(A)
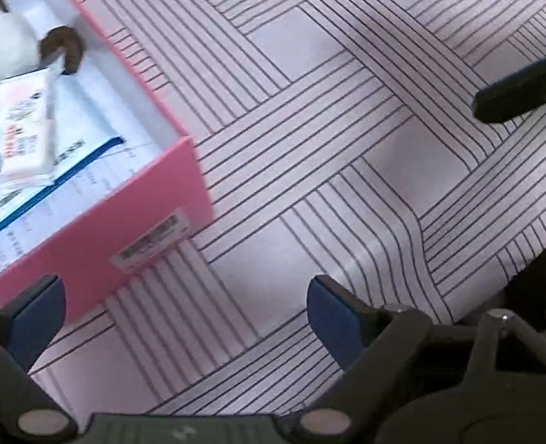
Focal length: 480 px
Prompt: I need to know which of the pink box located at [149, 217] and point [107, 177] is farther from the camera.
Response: point [107, 177]

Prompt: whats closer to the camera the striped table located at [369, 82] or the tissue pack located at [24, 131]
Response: the tissue pack

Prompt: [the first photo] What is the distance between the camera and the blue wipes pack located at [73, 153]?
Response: approx. 307 mm

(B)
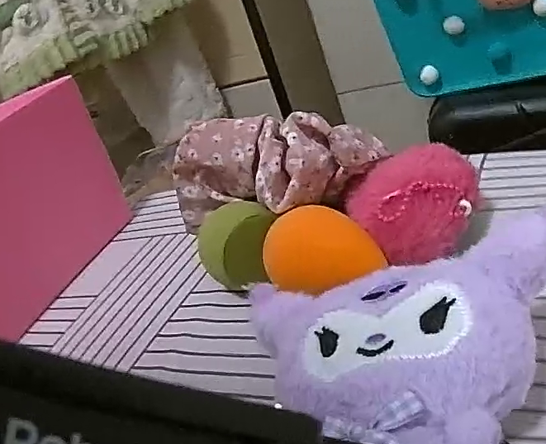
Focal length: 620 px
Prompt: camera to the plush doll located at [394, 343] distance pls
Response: approx. 153 mm

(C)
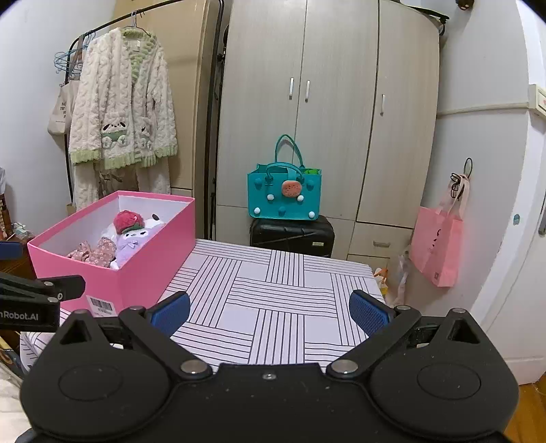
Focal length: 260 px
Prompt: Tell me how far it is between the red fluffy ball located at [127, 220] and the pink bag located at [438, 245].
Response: approx. 994 mm

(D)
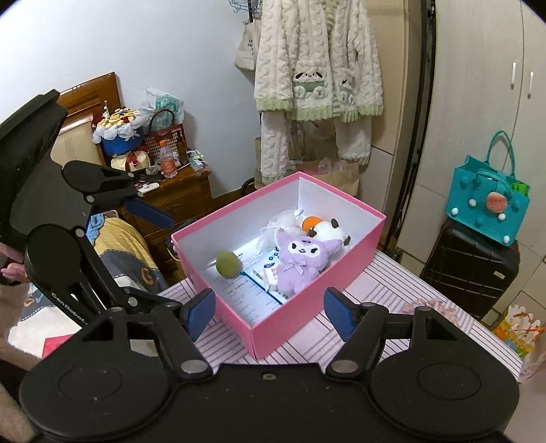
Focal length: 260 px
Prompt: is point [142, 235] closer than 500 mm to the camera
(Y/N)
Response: N

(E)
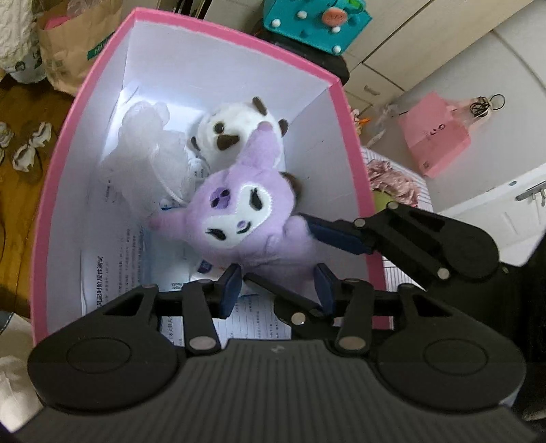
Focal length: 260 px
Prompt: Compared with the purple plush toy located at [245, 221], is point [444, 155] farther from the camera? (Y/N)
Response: Y

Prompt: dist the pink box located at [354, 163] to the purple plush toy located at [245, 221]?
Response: approx. 106 mm

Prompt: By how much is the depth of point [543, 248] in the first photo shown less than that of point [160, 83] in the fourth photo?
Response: 739 mm

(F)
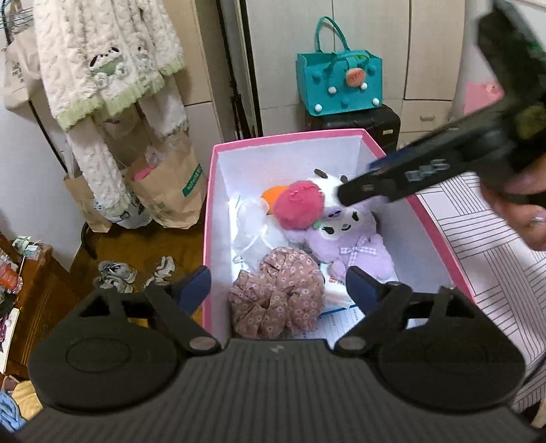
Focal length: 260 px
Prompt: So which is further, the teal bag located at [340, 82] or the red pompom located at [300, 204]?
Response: the teal bag

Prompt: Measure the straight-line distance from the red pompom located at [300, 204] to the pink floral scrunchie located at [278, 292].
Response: approx. 86 mm

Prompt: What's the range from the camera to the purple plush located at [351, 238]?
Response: approx. 236 mm

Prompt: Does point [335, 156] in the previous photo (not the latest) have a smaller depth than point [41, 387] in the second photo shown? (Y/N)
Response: N

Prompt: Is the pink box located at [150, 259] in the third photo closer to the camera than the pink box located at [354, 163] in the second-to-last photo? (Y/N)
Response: N

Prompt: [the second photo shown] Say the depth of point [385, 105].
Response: approx. 1037 mm

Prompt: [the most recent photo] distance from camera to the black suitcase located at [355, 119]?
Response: approx. 822 mm

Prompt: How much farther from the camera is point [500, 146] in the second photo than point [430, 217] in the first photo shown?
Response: 448 mm

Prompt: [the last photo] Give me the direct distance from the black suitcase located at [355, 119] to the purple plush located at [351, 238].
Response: approx. 711 mm

